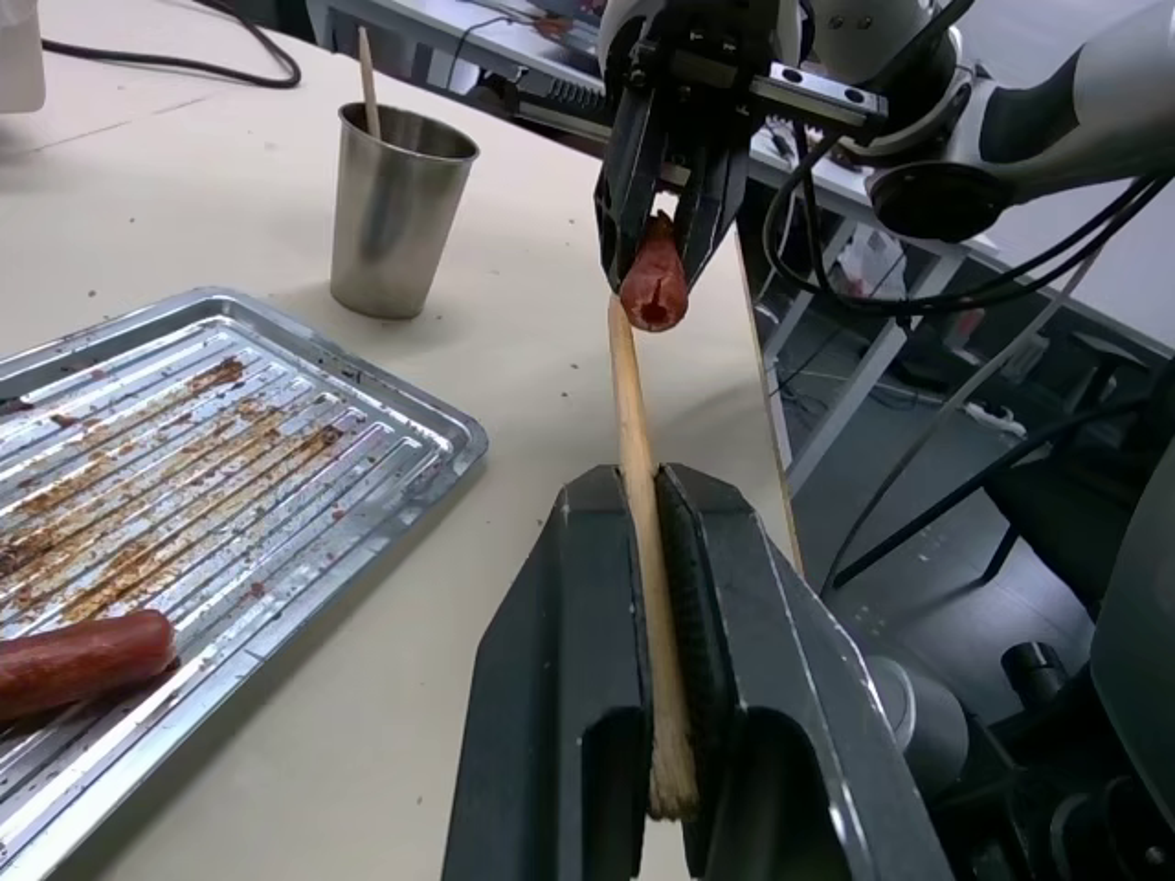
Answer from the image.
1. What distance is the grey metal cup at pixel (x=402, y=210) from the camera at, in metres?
Around 0.329 metres.
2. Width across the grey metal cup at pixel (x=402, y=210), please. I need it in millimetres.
Probably around 55 millimetres.
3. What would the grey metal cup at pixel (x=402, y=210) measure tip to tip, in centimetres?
That's around 10.2 centimetres.
